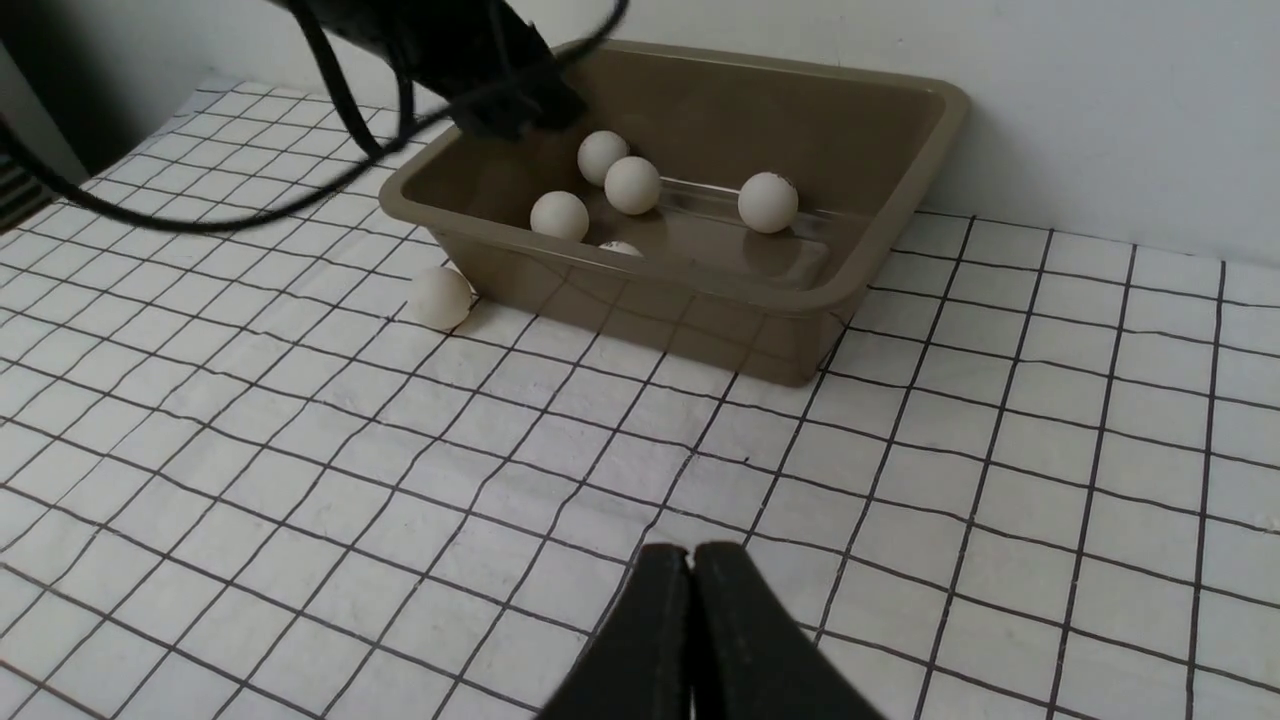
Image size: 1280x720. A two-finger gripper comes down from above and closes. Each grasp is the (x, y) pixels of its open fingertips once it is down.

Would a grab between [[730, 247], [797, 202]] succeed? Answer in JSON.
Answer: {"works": false, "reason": "blocked"}

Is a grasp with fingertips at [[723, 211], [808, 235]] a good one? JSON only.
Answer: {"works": true}

